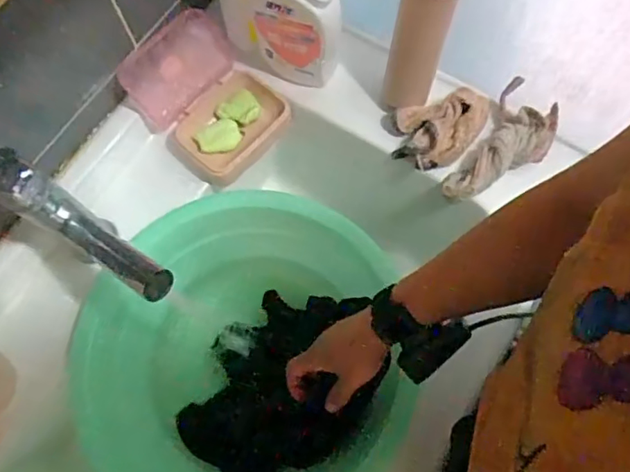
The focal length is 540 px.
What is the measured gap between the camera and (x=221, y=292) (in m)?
0.686

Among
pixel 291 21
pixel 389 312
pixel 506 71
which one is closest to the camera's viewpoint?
pixel 389 312

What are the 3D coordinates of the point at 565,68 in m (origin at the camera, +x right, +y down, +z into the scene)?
(0.264, -0.177, 0.565)

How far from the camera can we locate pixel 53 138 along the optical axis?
546 mm

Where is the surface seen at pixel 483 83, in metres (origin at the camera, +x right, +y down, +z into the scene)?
(0.201, -0.182, 0.639)

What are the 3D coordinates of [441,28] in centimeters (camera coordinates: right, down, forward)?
(12.7, -20.7, 53.4)

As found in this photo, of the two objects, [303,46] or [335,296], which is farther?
[335,296]

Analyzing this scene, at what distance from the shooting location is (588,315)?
0.646 ft

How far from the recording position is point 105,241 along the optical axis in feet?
1.521

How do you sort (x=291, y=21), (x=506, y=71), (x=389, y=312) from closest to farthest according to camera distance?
(x=389, y=312) < (x=291, y=21) < (x=506, y=71)

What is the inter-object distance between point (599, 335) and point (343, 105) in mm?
490

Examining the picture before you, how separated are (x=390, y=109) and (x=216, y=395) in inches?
15.29

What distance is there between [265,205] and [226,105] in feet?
0.437

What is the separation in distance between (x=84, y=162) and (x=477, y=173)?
1.432ft

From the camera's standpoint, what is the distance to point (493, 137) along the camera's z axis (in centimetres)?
59.0

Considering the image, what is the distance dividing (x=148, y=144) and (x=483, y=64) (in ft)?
1.306

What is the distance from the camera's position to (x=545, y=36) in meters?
0.551

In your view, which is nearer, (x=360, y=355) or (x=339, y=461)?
(x=360, y=355)

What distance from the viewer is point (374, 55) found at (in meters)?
0.655

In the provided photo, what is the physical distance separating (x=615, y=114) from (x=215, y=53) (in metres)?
0.443

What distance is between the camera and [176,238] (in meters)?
0.597

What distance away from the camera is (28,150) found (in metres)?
0.533
